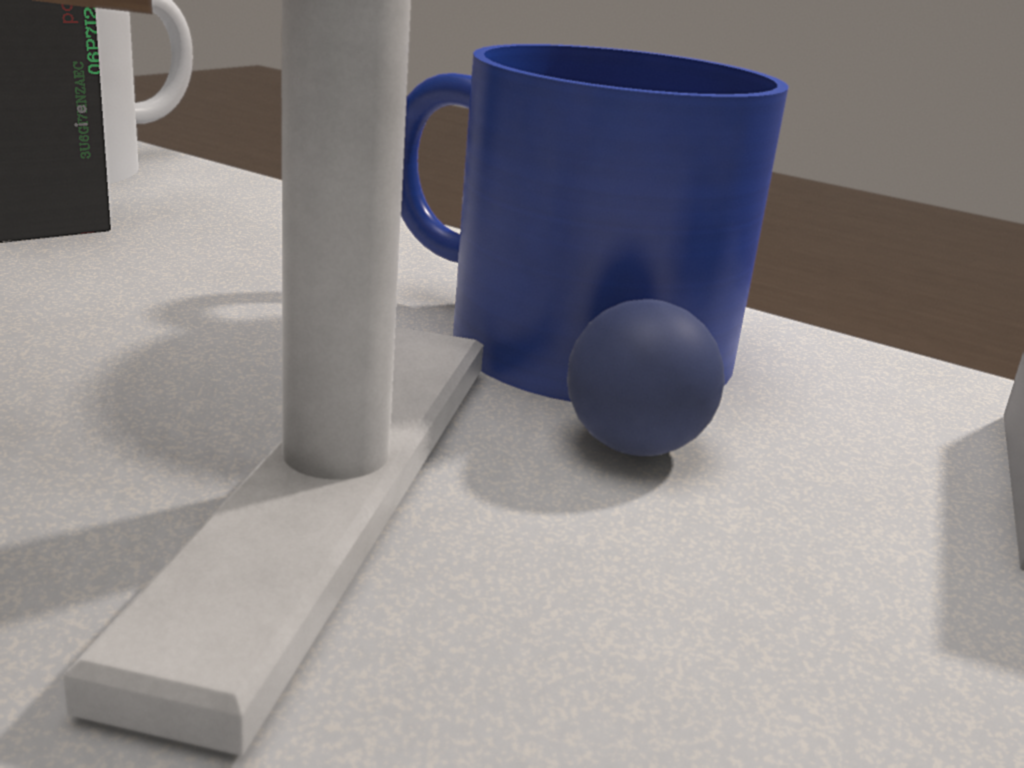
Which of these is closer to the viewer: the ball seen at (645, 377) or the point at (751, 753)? Should be the point at (751, 753).
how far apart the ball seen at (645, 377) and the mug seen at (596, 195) Best guess: 55 mm.
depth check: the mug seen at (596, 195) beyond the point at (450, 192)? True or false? false
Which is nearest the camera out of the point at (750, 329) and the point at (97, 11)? The point at (750, 329) is closer to the camera.
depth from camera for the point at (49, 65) Around 363 mm.
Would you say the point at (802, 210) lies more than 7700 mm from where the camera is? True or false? false
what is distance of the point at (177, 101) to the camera Close to 508 mm.
